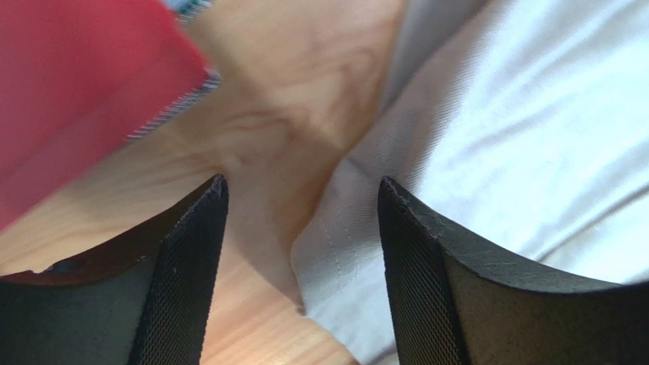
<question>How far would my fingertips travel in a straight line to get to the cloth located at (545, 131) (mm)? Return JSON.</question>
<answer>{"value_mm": 111}</answer>
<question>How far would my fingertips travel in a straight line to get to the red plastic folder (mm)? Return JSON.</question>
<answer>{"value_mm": 91}</answer>
